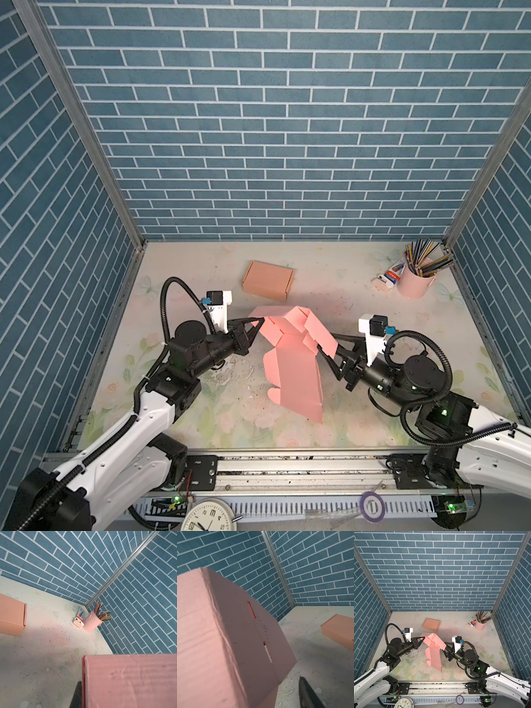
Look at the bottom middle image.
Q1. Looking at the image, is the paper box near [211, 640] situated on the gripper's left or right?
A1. Left, I think.

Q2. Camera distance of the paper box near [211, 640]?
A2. That's 6.2 centimeters.

